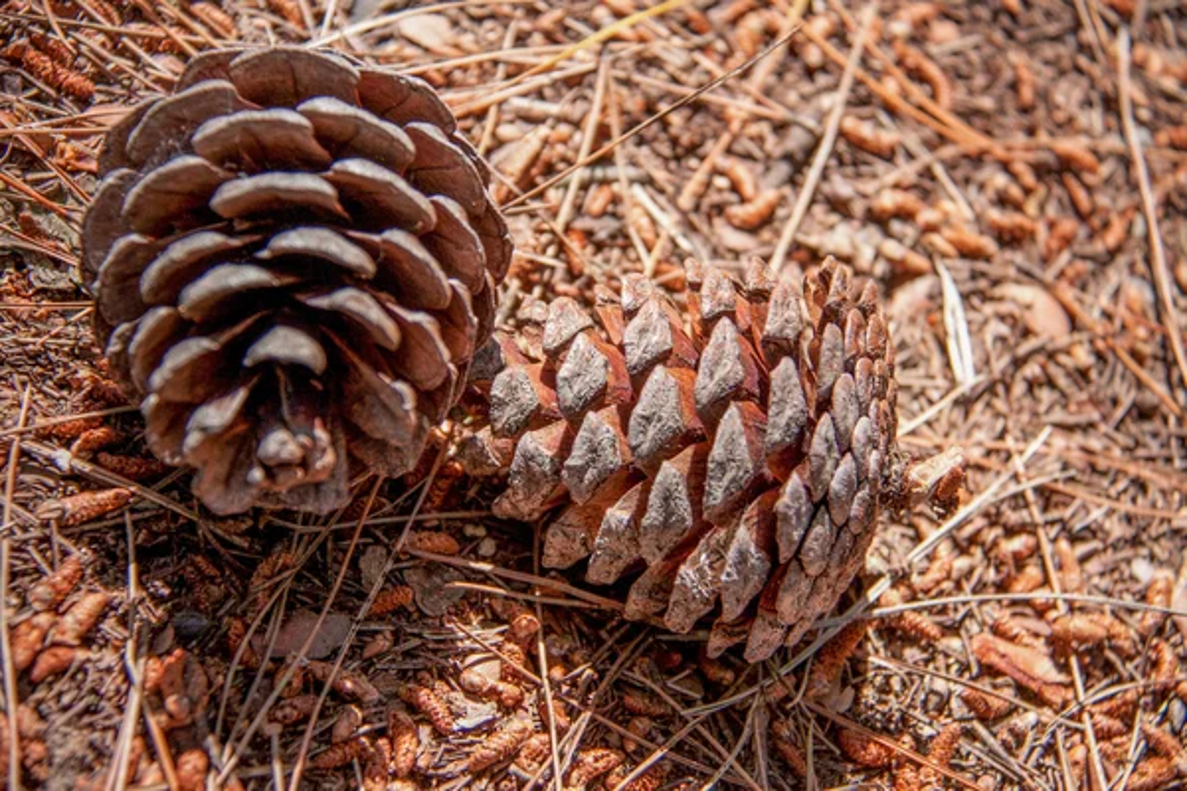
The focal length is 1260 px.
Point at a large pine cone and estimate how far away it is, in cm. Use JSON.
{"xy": [289, 269], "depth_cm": 19.7}
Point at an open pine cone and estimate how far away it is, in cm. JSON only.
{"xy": [703, 445], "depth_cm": 21.5}
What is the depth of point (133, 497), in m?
0.215
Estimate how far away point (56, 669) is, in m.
0.199
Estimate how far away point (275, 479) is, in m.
0.194
